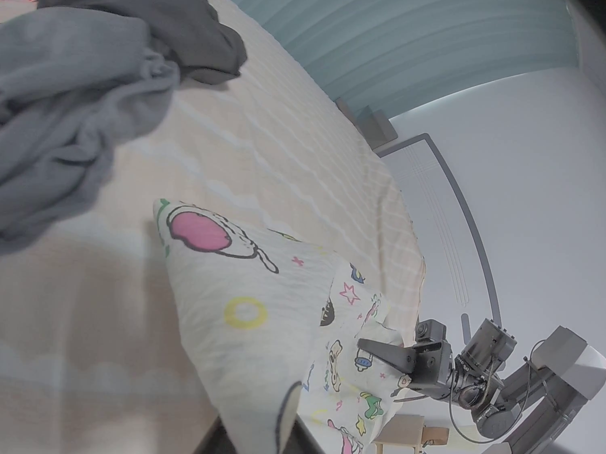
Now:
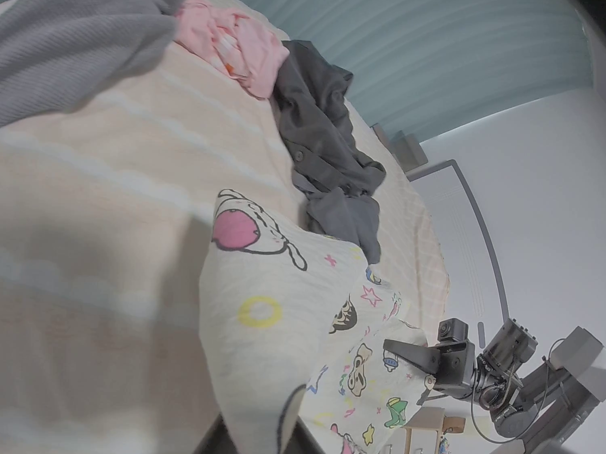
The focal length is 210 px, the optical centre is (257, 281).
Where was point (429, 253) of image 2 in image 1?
[398, 229]
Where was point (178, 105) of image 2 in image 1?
out of view
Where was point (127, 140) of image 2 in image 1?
out of view
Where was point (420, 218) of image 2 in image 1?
[386, 189]
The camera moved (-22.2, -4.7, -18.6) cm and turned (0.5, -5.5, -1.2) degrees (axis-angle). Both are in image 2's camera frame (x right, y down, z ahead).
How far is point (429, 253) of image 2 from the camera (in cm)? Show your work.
Match in image 1: (398, 229)
Lens distortion: too large to triangulate
Estimated depth ~ 85.2 cm
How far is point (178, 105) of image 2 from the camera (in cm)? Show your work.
Match in image 1: out of view, so can't triangulate
Estimated depth ~ 15.7 cm
